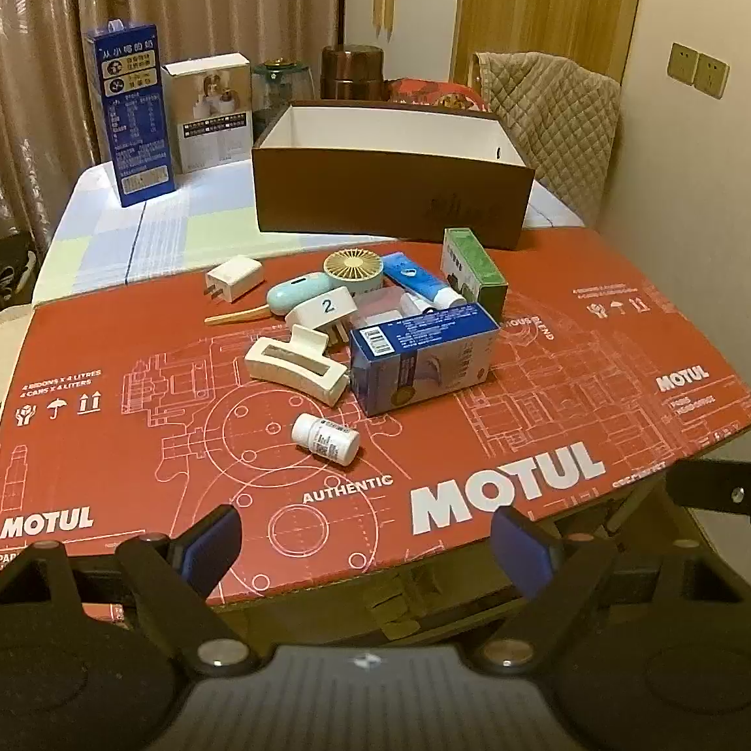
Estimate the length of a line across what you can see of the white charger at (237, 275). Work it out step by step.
Real size ≈ 6.4 cm
Opposite edges: (209, 293), (259, 262)
Size in pixels = √((259 - 209)² + (293 - 262)²) = 59 px
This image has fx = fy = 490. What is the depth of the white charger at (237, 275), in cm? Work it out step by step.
Distance from the camera = focal length · real size / size in pixels = 490 · 6.4 / 59 = 53.2 cm
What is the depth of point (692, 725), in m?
0.038
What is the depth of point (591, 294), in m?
0.546
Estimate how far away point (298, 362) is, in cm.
41.9
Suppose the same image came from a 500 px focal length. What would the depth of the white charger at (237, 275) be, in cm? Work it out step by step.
Distance from the camera = focal length · real size / size in pixels = 500 · 6.4 / 59 = 54.2 cm
